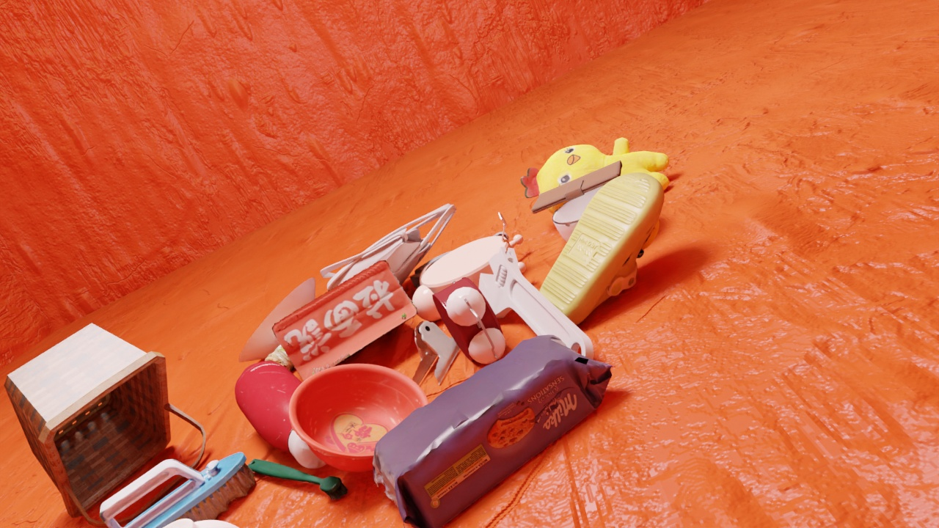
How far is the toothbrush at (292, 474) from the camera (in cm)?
67.3
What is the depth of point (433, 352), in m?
0.735
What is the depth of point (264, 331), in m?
1.053
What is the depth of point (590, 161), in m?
0.933
